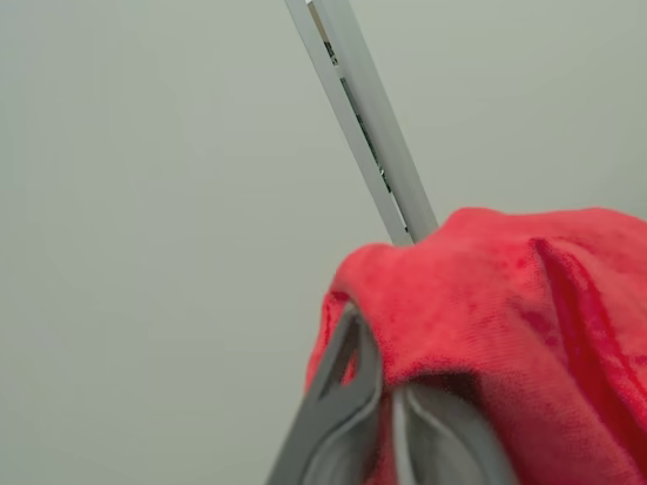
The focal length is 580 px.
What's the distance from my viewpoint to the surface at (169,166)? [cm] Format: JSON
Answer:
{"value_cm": 56.9}
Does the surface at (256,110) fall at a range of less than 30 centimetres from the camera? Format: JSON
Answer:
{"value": false}
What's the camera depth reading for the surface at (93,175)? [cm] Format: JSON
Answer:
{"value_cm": 52.8}
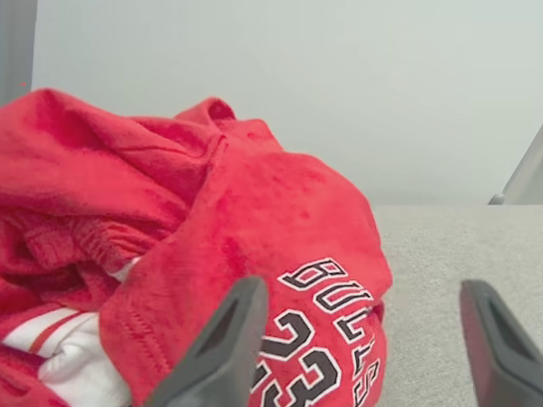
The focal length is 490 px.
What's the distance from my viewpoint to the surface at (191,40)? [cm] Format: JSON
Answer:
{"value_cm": 62.9}
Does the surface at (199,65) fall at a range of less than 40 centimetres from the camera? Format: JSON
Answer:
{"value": false}
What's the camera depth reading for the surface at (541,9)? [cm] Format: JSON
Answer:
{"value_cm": 82.3}
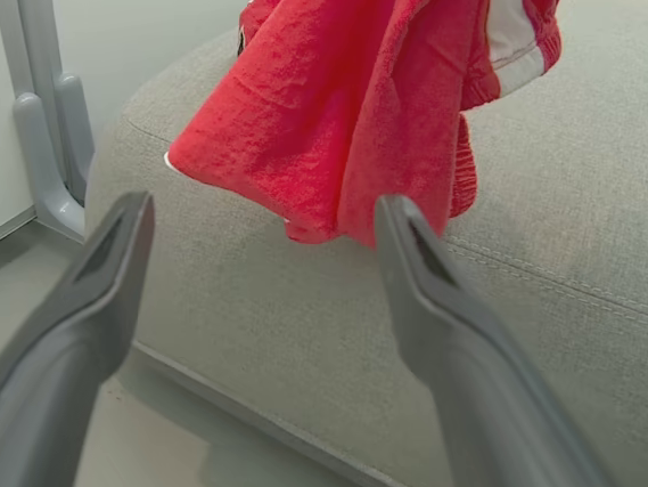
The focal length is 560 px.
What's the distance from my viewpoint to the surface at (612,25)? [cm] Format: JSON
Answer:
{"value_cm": 61.1}
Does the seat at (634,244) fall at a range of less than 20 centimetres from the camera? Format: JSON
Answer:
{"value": false}
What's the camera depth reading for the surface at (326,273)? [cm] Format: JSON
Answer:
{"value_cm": 38.2}
